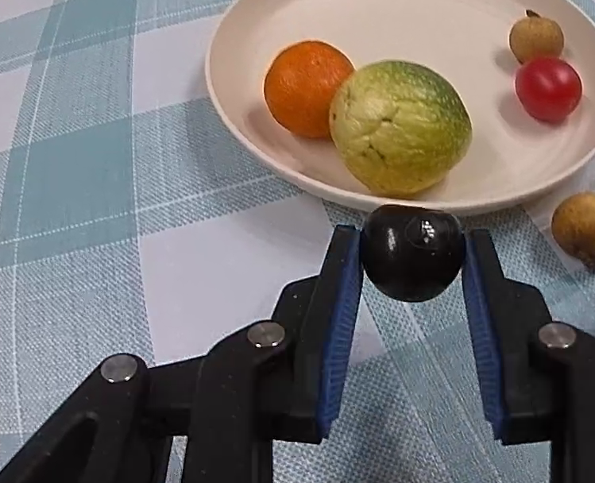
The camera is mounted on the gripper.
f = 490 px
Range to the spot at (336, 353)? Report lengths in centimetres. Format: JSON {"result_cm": 8.9}
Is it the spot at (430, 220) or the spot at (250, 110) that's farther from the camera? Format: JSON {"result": "spot at (250, 110)"}
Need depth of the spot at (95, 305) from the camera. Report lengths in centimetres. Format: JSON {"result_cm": 20.4}
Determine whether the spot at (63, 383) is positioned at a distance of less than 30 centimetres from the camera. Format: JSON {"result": true}
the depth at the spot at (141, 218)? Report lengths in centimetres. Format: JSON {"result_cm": 22.6}
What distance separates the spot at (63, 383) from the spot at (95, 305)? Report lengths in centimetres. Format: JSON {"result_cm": 3.9}
